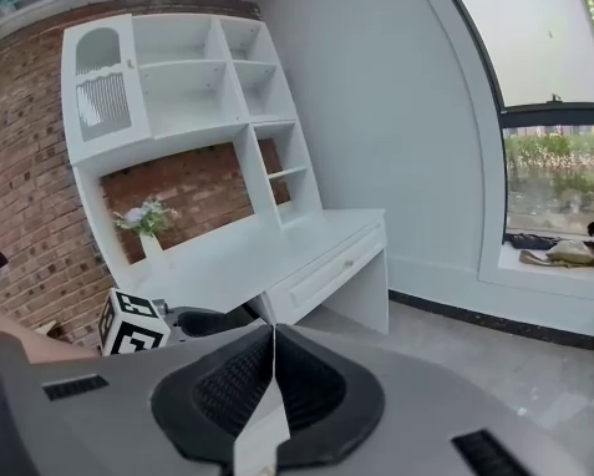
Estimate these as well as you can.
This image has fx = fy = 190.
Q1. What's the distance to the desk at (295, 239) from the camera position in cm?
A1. ~72.4 cm.

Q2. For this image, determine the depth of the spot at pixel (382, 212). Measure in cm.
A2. ~79.1 cm.

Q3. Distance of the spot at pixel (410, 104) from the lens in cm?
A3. ~72.1 cm.

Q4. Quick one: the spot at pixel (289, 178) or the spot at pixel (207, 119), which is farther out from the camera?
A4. The spot at pixel (289, 178).

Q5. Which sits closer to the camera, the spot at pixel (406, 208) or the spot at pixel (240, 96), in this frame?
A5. The spot at pixel (240, 96).

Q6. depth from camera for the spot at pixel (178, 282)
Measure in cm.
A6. ~55.7 cm.

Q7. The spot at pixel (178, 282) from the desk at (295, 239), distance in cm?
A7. ~45.3 cm.

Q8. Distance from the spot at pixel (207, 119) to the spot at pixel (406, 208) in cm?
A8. ~117.0 cm.

